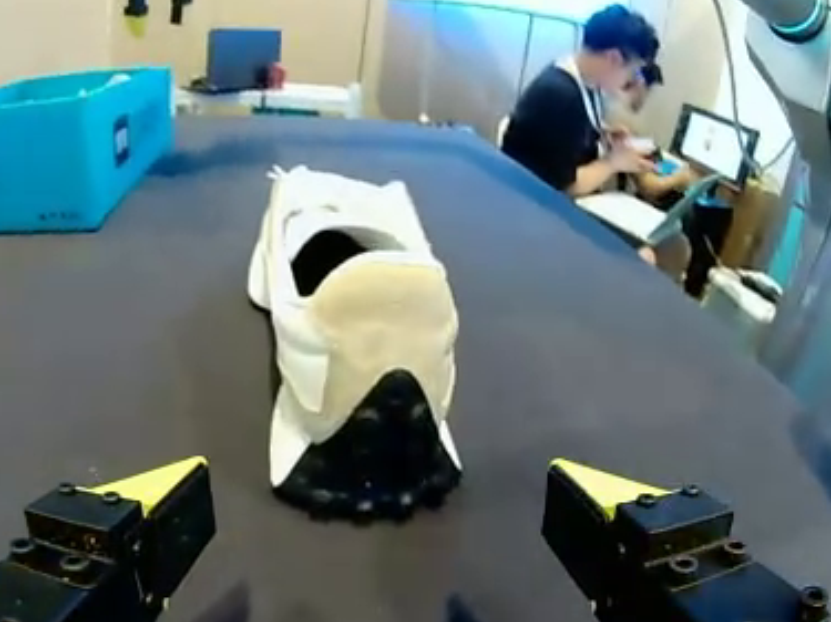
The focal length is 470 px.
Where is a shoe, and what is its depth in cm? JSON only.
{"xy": [351, 288], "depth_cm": 16.3}
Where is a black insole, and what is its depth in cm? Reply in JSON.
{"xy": [326, 251], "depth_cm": 24.0}
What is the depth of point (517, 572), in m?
0.18
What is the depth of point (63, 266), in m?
0.35
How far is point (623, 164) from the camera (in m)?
1.39
